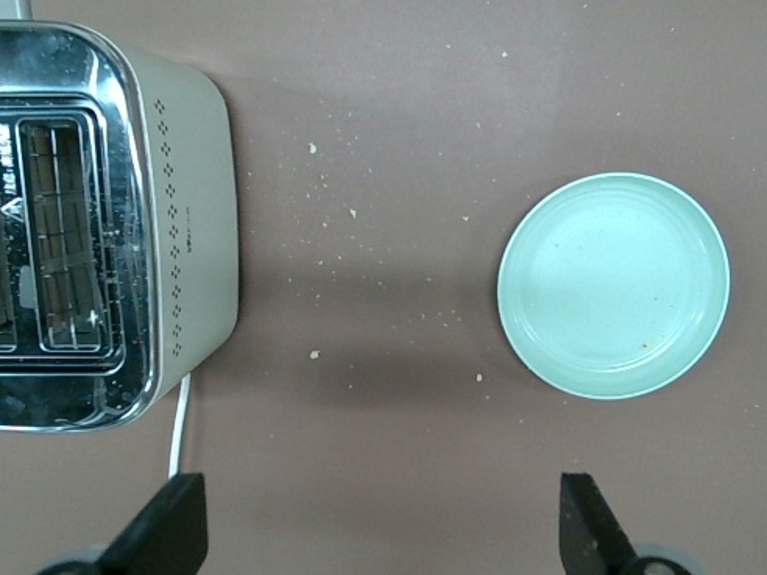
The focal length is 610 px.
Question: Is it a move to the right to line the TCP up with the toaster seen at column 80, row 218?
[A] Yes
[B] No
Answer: [B] No

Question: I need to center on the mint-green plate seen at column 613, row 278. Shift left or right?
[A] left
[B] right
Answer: [B] right

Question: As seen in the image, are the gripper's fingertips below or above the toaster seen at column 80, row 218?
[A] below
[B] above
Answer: [A] below

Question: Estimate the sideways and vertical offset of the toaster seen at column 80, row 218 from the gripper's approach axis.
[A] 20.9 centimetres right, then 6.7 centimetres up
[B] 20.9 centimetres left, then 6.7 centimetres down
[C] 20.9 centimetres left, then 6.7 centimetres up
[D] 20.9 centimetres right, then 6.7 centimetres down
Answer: [C] 20.9 centimetres left, then 6.7 centimetres up

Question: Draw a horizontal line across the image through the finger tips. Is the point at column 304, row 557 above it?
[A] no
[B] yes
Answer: [A] no

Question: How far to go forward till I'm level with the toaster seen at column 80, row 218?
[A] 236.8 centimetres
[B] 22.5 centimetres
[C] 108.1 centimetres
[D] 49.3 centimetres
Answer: [B] 22.5 centimetres

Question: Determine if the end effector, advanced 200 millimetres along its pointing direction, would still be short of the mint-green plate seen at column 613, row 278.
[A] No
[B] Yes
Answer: [B] Yes

